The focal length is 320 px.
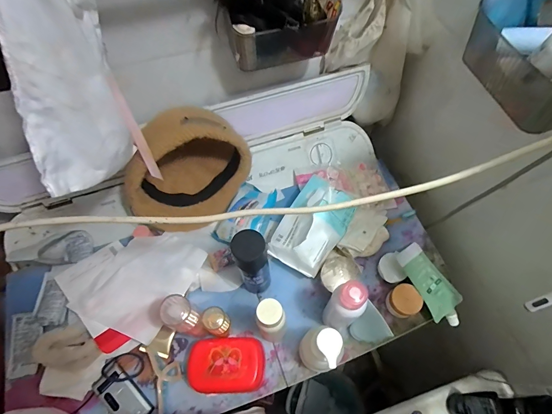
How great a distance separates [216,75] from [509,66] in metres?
0.47

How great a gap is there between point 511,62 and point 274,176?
472mm

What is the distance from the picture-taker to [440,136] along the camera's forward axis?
804 millimetres

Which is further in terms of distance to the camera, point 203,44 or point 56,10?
point 203,44

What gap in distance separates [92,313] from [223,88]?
478mm

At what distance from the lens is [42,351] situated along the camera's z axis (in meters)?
0.55

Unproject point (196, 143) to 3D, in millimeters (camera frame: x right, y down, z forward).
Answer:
(-166, -132, 685)

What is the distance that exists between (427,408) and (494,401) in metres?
0.15

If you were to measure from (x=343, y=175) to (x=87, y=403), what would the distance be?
0.65 metres

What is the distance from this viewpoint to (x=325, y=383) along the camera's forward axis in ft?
3.90

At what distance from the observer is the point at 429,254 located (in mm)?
651

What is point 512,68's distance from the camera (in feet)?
1.27

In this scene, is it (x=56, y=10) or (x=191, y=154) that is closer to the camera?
(x=56, y=10)

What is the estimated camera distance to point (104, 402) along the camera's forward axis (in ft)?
1.75

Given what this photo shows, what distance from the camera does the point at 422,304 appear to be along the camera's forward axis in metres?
0.55

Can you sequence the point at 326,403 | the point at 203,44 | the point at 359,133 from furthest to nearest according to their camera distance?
the point at 326,403, the point at 359,133, the point at 203,44

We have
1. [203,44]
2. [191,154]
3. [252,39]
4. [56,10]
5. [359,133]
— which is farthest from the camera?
[359,133]

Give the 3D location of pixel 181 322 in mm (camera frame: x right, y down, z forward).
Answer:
(-130, 160, 441)

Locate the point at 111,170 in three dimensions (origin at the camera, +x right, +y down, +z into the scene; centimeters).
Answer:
(-21.3, -4.6, 42.4)

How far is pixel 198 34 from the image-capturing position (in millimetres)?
552

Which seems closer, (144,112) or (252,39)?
(252,39)

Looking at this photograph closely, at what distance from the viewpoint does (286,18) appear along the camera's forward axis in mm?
451

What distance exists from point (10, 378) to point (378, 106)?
90.1 cm
